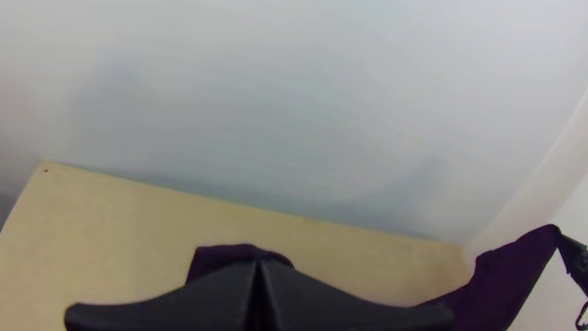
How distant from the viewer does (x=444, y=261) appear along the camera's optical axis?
2.488ft

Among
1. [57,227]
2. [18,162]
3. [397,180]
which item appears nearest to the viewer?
[57,227]

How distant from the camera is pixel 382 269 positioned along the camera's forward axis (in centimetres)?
60.6

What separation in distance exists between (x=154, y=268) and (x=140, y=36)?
1.168 ft

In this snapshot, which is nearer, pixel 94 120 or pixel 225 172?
pixel 94 120

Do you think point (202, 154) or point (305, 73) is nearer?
point (305, 73)

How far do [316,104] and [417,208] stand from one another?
0.486 metres

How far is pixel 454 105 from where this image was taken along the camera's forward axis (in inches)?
21.80

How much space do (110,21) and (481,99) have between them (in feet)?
2.457

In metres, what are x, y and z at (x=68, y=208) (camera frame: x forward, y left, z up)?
(0.368, 0.383, -0.066)

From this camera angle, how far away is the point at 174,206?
48.6 cm

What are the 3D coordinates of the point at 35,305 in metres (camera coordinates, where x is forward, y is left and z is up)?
(0.227, 0.347, -0.186)

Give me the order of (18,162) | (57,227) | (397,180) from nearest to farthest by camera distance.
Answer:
(57,227) < (18,162) < (397,180)

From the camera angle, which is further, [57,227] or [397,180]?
[397,180]

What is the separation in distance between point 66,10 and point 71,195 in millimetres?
322

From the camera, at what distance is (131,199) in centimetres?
45.1

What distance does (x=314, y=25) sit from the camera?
398 mm

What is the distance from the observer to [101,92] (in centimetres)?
37.2

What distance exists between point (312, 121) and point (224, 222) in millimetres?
249

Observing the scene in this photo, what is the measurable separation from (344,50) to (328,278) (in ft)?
1.367

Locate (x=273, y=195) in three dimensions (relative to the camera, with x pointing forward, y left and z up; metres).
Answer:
(0.610, 0.043, -0.064)

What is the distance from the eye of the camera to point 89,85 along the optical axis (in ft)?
1.174

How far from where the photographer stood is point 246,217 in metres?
0.551
